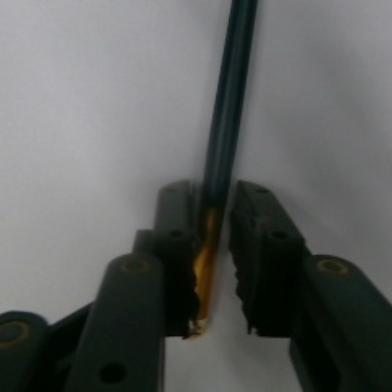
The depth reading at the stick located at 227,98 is 10.1 cm.
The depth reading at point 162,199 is 8.6 cm.
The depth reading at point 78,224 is 10.9 cm.
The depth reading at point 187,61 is 10.2 cm.
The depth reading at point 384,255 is 11.6 cm.
